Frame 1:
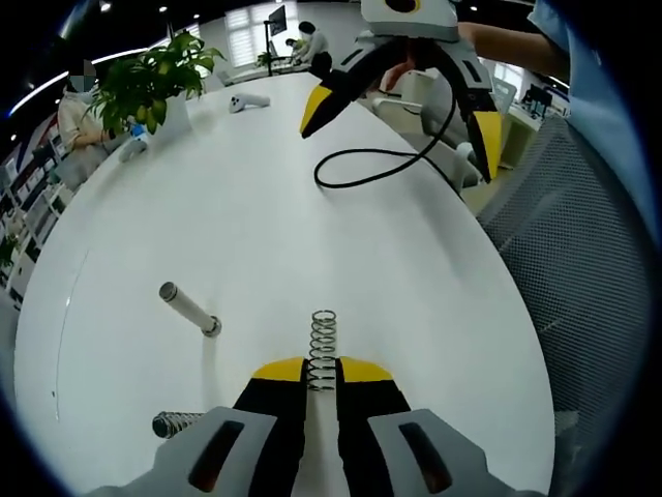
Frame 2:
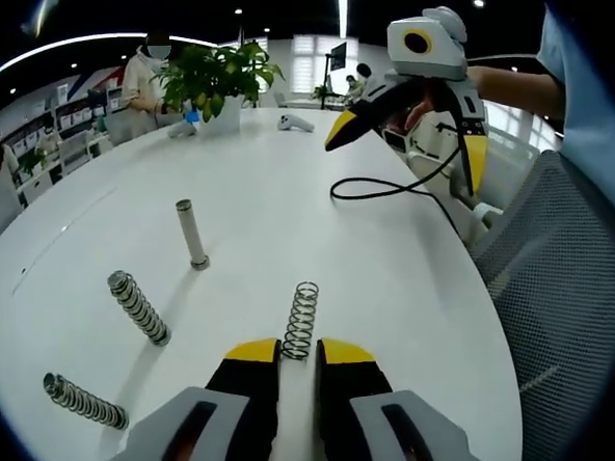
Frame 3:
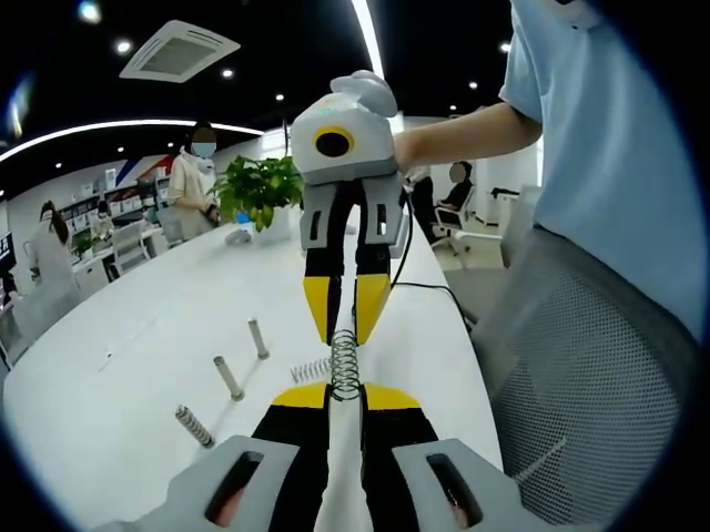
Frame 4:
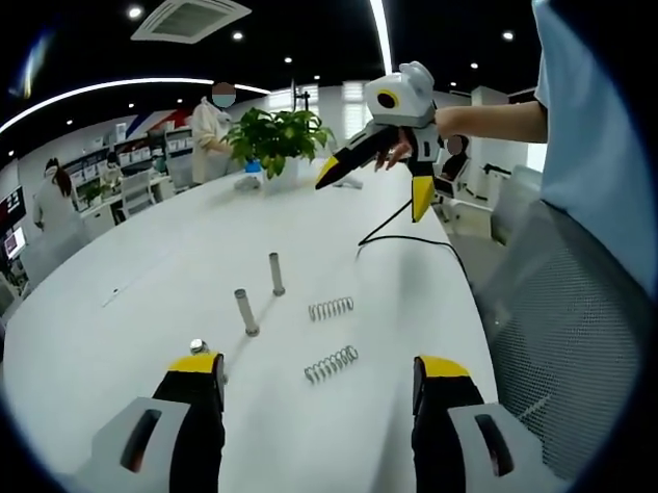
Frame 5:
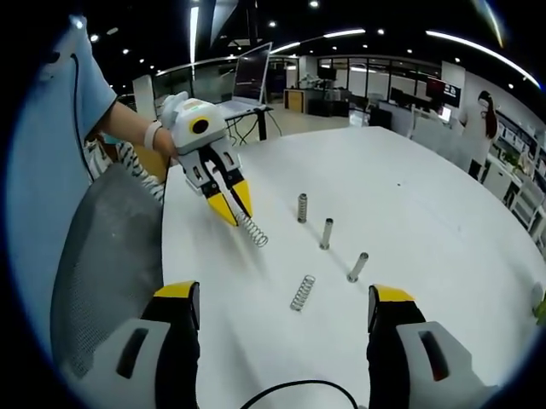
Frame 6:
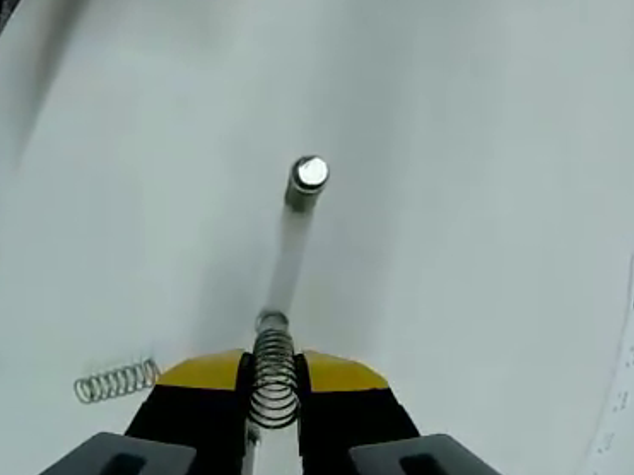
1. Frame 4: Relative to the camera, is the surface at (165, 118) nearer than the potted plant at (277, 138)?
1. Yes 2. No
2
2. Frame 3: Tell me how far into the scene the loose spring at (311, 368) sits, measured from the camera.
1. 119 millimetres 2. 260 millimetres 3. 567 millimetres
2
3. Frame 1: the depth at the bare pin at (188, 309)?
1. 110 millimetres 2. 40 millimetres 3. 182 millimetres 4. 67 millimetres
1
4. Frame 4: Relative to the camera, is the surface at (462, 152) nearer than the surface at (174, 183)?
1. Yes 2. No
2
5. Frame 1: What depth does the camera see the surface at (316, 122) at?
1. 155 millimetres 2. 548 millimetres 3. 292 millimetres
1
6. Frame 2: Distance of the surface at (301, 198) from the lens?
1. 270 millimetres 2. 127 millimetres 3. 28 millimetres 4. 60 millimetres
1
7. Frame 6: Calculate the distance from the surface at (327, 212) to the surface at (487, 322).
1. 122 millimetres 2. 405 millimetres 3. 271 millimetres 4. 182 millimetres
1
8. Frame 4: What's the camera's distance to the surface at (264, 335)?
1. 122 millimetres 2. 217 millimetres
2
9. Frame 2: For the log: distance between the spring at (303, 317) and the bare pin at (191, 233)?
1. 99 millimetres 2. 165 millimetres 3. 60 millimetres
1
